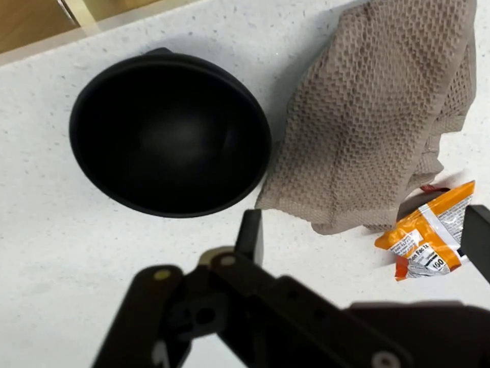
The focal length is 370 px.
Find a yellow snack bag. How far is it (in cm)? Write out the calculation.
Pixel: (424, 238)
Opposite edges: (420, 206), (458, 266)
Size in the image = √((458 - 420)² + (266 - 206)²) = 71 px
Physical size ≈ 6.7 cm
Distance from the camera = focal length · physical size / size in the image = 370 · 6.7 / 71 = 34.9 cm
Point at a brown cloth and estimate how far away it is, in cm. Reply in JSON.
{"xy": [383, 96], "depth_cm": 25.9}
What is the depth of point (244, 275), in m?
0.108
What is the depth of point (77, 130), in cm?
21.7
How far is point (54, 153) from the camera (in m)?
0.294
